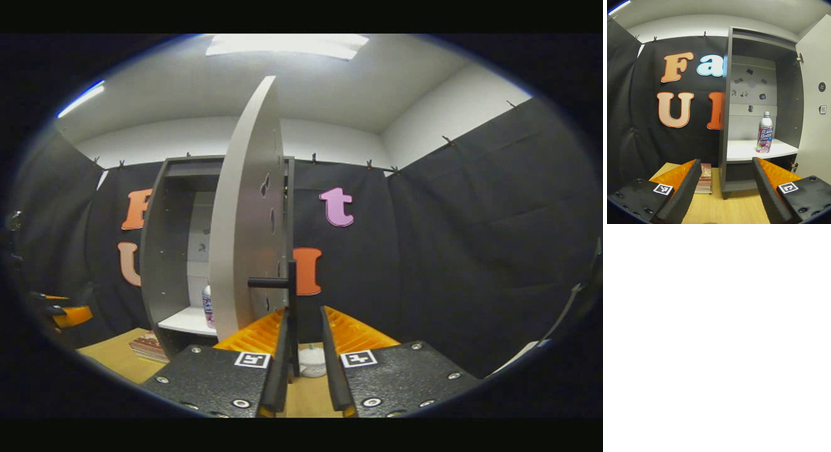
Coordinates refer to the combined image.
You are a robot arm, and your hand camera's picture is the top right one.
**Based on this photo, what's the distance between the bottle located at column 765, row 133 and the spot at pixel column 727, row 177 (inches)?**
15.4

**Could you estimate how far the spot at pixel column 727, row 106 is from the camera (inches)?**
14.5

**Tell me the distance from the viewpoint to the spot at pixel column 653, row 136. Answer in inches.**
32.9

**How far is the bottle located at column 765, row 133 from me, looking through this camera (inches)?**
16.7

